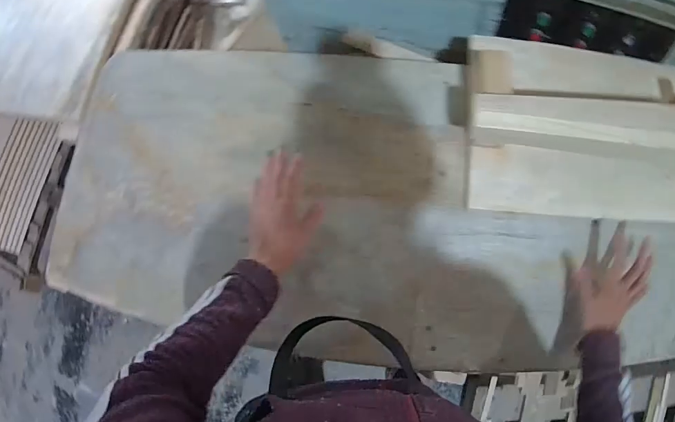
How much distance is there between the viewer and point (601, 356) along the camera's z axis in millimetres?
452

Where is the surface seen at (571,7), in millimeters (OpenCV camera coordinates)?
(429, -337, 611)

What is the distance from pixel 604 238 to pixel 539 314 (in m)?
0.158

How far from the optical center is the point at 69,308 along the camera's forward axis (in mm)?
1488

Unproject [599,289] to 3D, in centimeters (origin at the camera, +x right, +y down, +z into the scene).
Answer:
(36.2, 12.4, 50.6)

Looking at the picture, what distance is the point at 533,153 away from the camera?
1.931ft

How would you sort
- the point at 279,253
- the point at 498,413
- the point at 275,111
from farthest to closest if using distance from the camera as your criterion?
the point at 498,413
the point at 275,111
the point at 279,253

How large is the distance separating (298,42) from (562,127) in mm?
660

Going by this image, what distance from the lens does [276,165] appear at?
1.886 ft

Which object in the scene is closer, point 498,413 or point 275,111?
point 275,111

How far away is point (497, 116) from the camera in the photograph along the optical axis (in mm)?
494

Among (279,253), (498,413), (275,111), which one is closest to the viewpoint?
(279,253)

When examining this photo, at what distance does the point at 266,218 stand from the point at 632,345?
61.8 cm

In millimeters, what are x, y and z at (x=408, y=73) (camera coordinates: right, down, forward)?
(121, -224, 673)

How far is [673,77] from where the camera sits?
0.606 m

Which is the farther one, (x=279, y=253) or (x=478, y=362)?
(x=478, y=362)

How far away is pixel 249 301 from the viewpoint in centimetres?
45.7

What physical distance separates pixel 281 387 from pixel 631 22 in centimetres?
83.0

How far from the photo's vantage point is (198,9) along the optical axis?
58.39 inches

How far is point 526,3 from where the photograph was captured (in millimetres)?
631

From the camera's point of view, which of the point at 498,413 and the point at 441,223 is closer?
the point at 441,223

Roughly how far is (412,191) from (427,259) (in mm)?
102

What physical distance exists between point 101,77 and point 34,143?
36.91 inches
